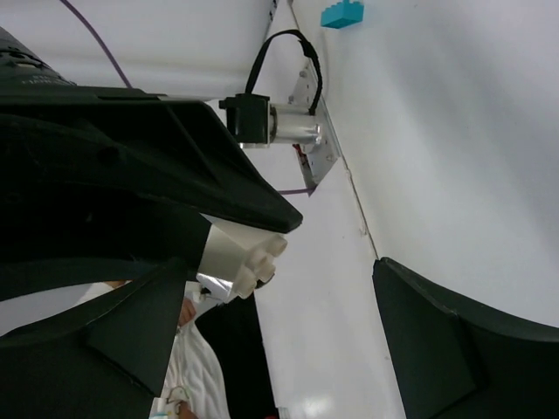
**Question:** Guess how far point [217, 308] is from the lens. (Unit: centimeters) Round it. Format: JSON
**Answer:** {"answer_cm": 113}

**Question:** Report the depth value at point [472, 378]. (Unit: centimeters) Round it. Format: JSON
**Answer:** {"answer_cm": 7}

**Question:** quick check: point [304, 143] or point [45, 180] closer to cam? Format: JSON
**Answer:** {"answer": "point [45, 180]"}

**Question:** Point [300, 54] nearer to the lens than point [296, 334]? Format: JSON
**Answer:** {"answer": true}

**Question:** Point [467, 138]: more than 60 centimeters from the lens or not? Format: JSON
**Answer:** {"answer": false}

